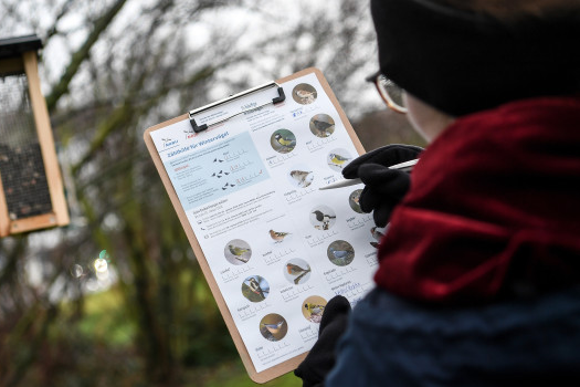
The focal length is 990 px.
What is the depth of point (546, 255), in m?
0.795
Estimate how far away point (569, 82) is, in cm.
84.7
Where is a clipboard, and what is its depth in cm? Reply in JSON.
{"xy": [214, 132], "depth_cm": 121.0}
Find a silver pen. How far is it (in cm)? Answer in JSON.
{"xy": [356, 181], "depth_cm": 114.2}
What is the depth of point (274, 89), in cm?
123.5
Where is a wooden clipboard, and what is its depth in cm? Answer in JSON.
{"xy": [197, 244], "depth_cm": 116.9}
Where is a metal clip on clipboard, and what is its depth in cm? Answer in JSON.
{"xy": [232, 98], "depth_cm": 122.4}
